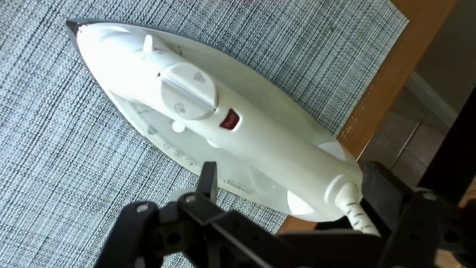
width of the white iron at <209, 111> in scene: 103 millimetres
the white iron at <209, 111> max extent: 245 millimetres
